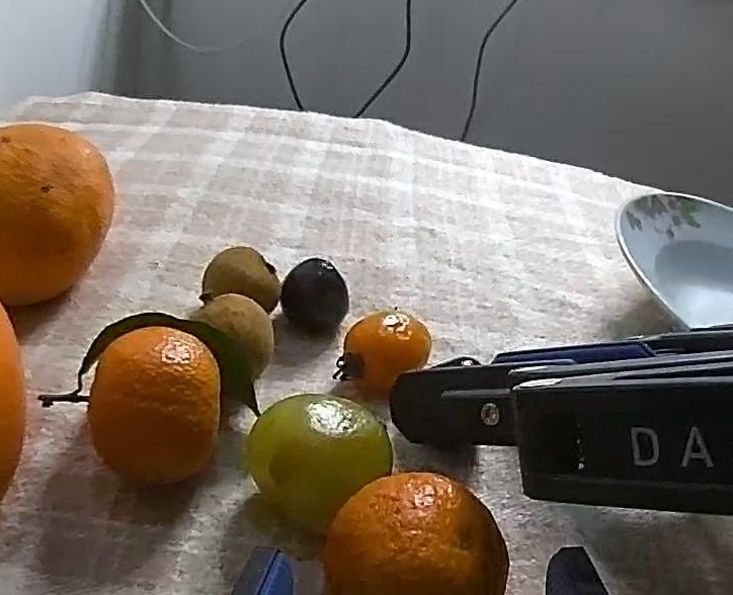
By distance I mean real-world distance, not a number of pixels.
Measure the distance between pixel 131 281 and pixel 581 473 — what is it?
0.18 m

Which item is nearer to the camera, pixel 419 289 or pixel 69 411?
pixel 69 411

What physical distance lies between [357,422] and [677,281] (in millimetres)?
193

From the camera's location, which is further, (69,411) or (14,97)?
(14,97)

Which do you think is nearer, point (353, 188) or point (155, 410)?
point (155, 410)

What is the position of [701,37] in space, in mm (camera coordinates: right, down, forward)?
(358, -306, 580)

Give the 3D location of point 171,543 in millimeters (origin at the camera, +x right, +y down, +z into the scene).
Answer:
(-47, 56, 133)

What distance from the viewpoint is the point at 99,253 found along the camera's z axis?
0.23 meters

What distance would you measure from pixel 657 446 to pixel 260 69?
62.1cm

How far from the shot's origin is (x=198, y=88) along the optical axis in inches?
25.08

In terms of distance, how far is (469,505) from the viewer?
0.12 m

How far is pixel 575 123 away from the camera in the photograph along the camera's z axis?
0.65 m

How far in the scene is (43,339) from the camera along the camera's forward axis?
0.603 feet

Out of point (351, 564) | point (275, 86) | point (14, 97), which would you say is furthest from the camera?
point (275, 86)

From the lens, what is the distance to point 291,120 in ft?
1.21

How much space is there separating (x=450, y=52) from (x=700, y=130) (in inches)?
12.08

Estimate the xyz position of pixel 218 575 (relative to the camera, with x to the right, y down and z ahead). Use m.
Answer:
(-0.035, 0.061, 0.128)

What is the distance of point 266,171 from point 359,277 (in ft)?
0.32

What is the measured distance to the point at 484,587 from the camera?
106mm

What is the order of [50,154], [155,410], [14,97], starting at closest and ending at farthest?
[155,410] < [50,154] < [14,97]

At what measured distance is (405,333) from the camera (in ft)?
0.61

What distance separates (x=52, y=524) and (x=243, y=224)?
0.514ft

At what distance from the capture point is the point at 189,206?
266 millimetres
